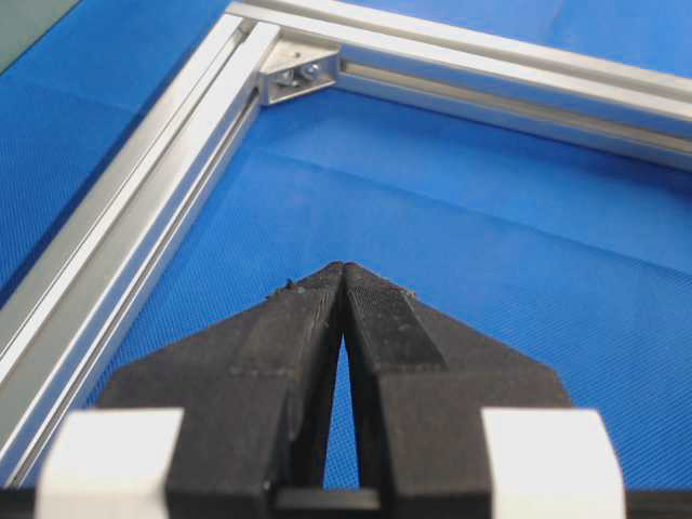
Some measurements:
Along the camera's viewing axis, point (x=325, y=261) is 10.4 inches out.
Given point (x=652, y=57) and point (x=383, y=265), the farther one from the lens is point (x=652, y=57).
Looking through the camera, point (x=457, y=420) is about 2.7 inches away.
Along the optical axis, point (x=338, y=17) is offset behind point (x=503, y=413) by 10.2 inches.
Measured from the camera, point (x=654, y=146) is 11.7 inches away.
